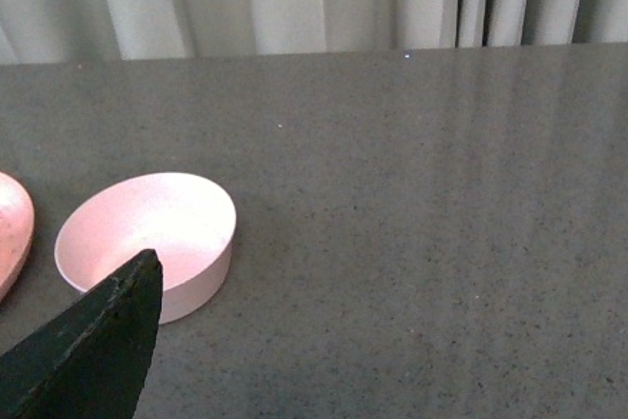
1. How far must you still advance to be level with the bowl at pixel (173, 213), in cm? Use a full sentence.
Projected onto the approach axis, the distance from the fingertips to the bowl at pixel (173, 213) comes to 27.5 cm.
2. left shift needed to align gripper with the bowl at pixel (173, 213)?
Yes
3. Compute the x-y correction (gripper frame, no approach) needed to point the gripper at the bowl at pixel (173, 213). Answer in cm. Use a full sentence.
The alignment correction needed for the bowl at pixel (173, 213) in gripper coordinates is 14.6 cm left and 20.0 cm down.
